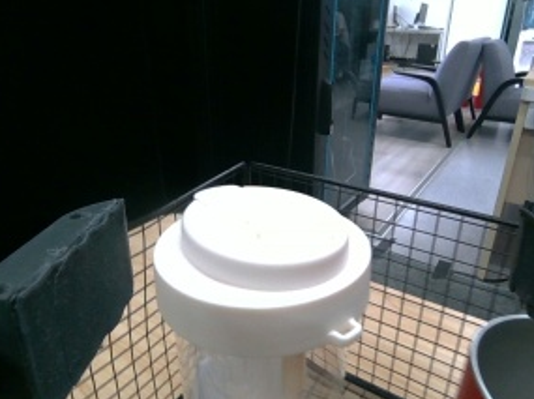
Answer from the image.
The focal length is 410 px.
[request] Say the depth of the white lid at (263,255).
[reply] Around 5.3in
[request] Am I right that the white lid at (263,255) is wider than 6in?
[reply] No
